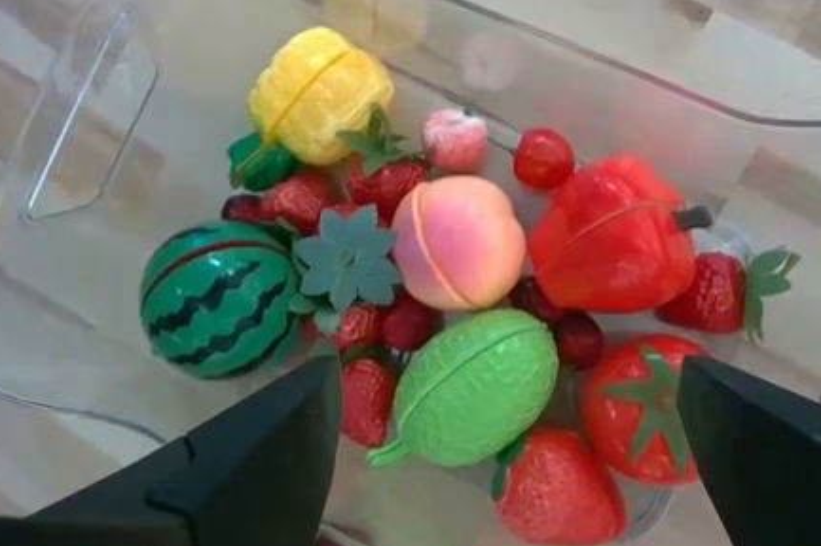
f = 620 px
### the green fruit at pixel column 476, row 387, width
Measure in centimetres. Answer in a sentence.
The physical width of the green fruit at pixel column 476, row 387 comes out to 5.1 centimetres.

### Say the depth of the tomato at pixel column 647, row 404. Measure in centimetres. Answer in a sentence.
The camera is separated from the tomato at pixel column 647, row 404 by 21.2 centimetres.

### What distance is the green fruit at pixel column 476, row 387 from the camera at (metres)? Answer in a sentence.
The green fruit at pixel column 476, row 387 has a depth from the camera of 0.224 metres.

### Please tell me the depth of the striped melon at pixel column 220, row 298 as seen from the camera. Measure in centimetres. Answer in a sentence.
In this image, the depth of the striped melon at pixel column 220, row 298 is roughly 22.2 centimetres.

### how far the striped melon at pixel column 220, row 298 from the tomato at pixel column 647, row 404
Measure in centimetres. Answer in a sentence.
Measured point to point, the striped melon at pixel column 220, row 298 and the tomato at pixel column 647, row 404 are 15.5 centimetres apart.

